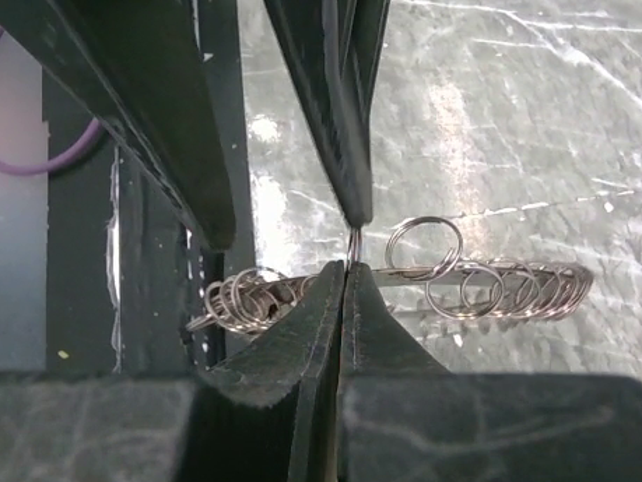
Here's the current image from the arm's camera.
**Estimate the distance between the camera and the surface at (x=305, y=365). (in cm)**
roughly 8.3 centimetres

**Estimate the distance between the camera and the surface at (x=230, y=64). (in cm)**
roughly 44.6 centimetres

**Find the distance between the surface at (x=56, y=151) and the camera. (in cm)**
roughly 44.4 centimetres

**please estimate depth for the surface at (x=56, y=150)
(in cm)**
roughly 44.4 centimetres

